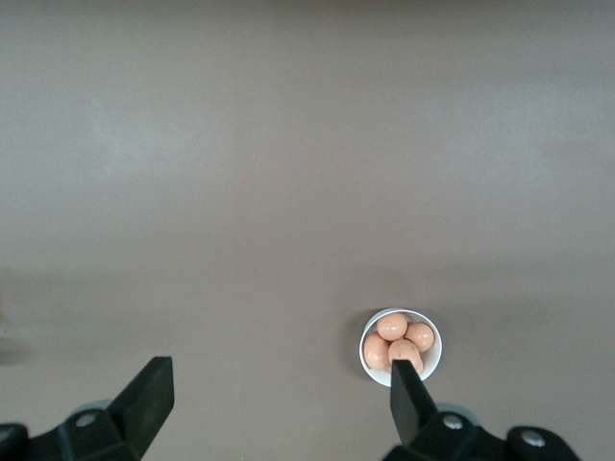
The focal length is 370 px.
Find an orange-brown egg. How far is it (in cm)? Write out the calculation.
Pixel: (375, 346)
Edges: (374, 333), (377, 368)
Span in the image = √((377 - 374)² + (368 - 333)²) = 35 px
Actual span ≈ 4.9 cm
Distance = focal length · actual span / span in the image = 370 · 4.9 / 35 = 51.8 cm
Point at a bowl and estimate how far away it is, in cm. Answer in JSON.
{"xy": [432, 355], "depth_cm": 54.5}
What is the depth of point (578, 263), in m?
0.562
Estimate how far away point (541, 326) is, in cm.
57.4
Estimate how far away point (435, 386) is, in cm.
58.5
